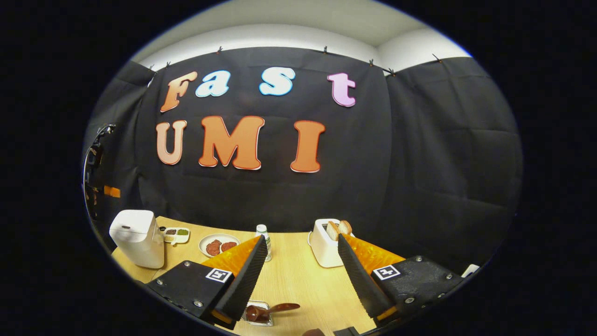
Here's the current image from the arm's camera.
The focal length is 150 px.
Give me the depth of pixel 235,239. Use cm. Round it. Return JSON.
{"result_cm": 61}
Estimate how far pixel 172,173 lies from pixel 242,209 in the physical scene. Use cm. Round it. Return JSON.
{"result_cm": 54}
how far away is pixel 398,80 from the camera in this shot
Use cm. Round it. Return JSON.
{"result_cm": 72}
